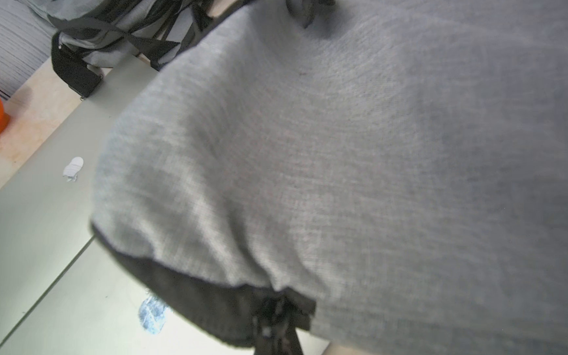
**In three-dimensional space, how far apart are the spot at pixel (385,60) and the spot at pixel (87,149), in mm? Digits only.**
317

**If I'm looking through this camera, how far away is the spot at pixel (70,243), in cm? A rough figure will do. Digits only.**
21

